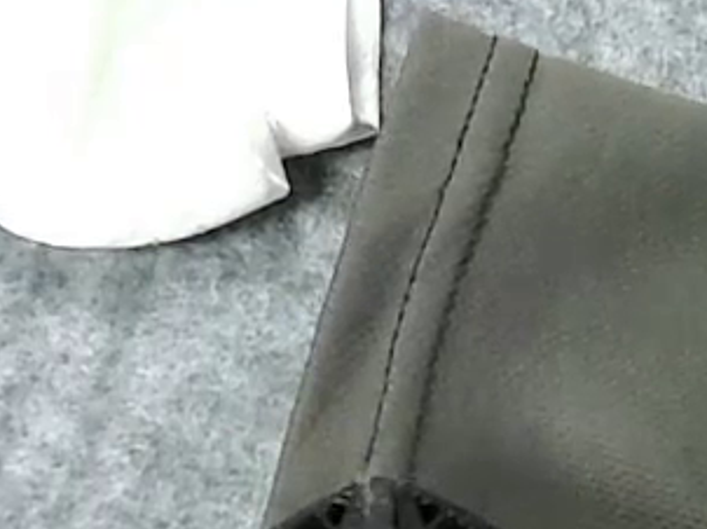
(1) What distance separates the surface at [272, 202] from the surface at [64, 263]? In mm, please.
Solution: Roughly 32 mm in a straight line.
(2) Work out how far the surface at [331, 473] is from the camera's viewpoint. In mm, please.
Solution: 147 mm or so.
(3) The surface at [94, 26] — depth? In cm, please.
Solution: 15.2 cm or so.
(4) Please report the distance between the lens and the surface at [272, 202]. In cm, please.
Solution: About 16.6 cm from the camera.
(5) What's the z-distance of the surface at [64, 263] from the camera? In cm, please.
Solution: Somewhere near 16.3 cm.
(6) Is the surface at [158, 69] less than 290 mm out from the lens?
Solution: yes
